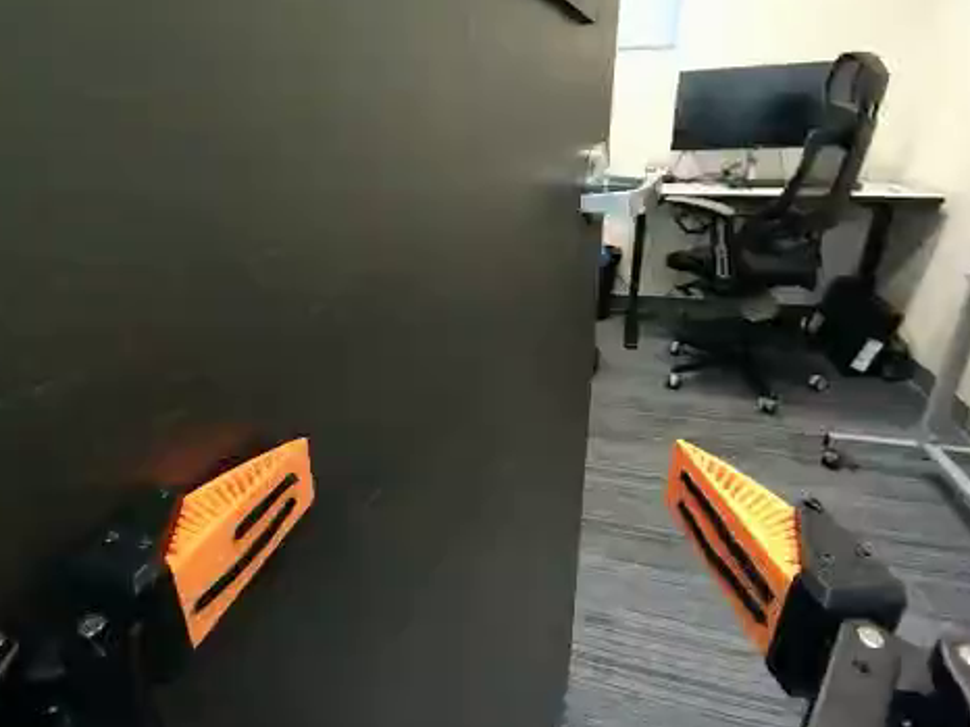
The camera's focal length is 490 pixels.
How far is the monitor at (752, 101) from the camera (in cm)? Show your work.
Physical size ≈ 35.1 cm
Edge pixels: (751, 68), (754, 147)
Apparent size = sqrt((754 - 751)^2 + (147 - 68)^2) = 79 px
Distance from the camera = focal length * physical size / apparent size = 490 * 35.1 / 79 = 217.7 cm
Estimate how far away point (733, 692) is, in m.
1.00
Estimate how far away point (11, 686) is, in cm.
9.6
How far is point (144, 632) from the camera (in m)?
0.11
